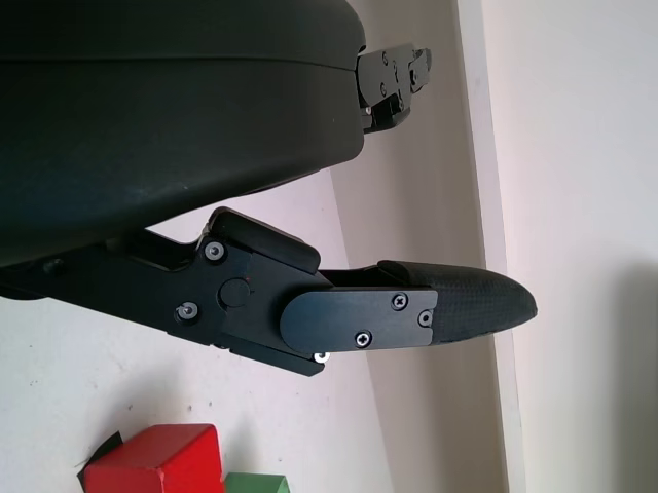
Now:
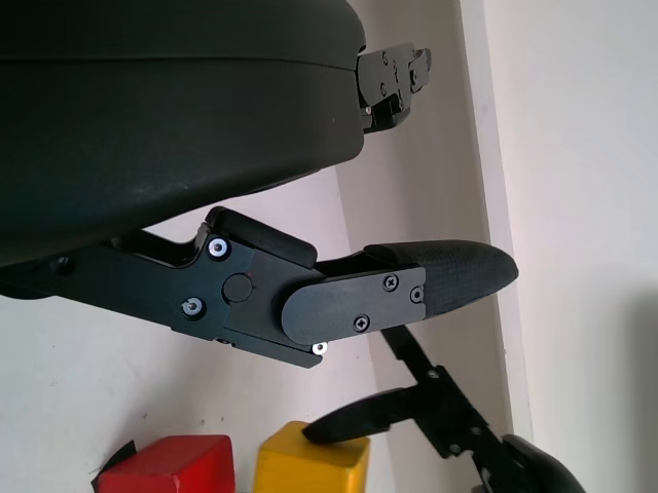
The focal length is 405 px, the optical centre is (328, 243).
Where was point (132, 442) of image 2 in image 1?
[117, 433]
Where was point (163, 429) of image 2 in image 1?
[150, 418]
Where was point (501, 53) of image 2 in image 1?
[496, 26]
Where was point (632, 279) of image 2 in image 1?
[620, 258]
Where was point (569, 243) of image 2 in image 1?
[559, 223]
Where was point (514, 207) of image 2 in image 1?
[506, 186]
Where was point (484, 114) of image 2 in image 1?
[478, 90]
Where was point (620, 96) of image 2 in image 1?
[617, 71]
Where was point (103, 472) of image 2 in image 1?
[89, 465]
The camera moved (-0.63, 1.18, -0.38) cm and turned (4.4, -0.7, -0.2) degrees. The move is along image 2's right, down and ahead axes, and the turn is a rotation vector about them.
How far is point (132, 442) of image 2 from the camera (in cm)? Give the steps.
In image 1: (117, 433)
Lens distortion: small
With the camera's turn undone = (117, 433) rotated by (-4.4, 0.7, 0.2) degrees = (114, 470)
Disparity in y = 470 - 442 = 28 px
Pixels from centre = 470 - 243 = 227 px
Depth = (focal length * move down - pixels from centre * move ahead) / disparity = (405 * 1.18 - 227 * (-0.38)) / 28 = (477.9 - (-86.26)) / 28 = 564.16 / 28 = 20.1 cm
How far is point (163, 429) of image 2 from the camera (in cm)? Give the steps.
In image 1: (150, 418)
Lens distortion: small
With the camera's turn undone = (150, 418) rotated by (-4.4, 0.7, 0.2) degrees = (149, 455)
Disparity in y = 455 - 429 = 26 px
Pixels from centre = 455 - 243 = 212 px
Depth = (focal length * move down - pixels from centre * move ahead) / disparity = (405 * 1.18 - 212 * (-0.38)) / 26 = (477.9 - (-80.56)) / 26 = 558.46 / 26 = 21.5 cm
